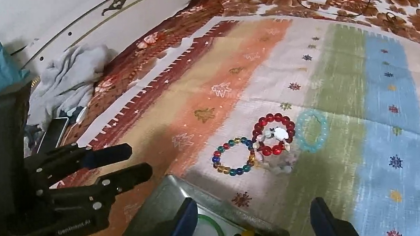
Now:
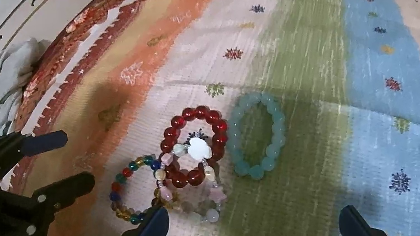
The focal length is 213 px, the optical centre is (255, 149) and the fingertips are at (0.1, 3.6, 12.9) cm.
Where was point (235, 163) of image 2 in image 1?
[300, 144]
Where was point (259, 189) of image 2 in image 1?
[314, 158]
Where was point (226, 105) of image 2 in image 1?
[293, 115]
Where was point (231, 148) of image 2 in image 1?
[297, 136]
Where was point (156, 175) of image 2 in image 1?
[251, 146]
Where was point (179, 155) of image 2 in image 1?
[267, 136]
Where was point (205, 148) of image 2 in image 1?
[285, 133]
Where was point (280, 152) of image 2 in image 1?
[325, 140]
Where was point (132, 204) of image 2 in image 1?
[229, 164]
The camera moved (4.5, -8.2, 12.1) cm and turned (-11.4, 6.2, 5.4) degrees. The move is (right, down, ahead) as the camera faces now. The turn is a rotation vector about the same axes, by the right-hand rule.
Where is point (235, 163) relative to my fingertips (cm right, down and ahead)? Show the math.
Match in image 1: (300, 144)
Lens distortion: small
Without the rotation = (300, 144) rotated by (11.4, -6.2, -5.4) degrees = (275, 98)
Disparity in y = 98 - 163 = -65 px
Pixels from centre = 98 - 149 = -51 px
Depth = (focal length × move down - pixels from centre × move ahead) / disparity = (213 × (-8.2) - (-51) × 12.1) / (-65) = (-1746.6 - (-617.1)) / (-65) = -1129.5 / (-65) = 17.4 cm
Right of the camera = (x - centre x) × depth / focal length = (235 - 255) × 17.4 / 213 = -1.6 cm
Down from the camera = (y - centre y) × depth / focal length = (163 - 149) × 17.4 / 213 = 1.1 cm
From the fingertips = (right, down, depth) - fingertips = (-1.6, 1.1, 17.4) - (0.1, 3.6, 12.9) = (-1.7, -2.5, 4.5) cm
Between the fingers? no
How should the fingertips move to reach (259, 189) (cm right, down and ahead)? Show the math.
Match in image 1: (314, 158)
Lens distortion: small
Without the rotation = (314, 158) rotated by (11.4, -6.2, -5.4) degrees = (289, 111)
Disparity in y = 111 - 189 = -78 px
Pixels from centre = 111 - 149 = -38 px
Depth = (focal length × move down - pixels from centre × move ahead) / disparity = (213 × (-8.2) - (-38) × 12.1) / (-78) = (-1746.6 - (-459.8)) / (-78) = -1286.8 / (-78) = 16.5 cm
Right of the camera = (x - centre x) × depth / focal length = (259 - 255) × 16.5 / 213 = 0.3 cm
Down from the camera = (y - centre y) × depth / focal length = (189 - 149) × 16.5 / 213 = 3.1 cm
From the fingertips = (right, down, depth) - fingertips = (0.3, 3.1, 16.5) - (0.1, 3.6, 12.9) = (0.2, -0.5, 3.6) cm
Between the fingers? no
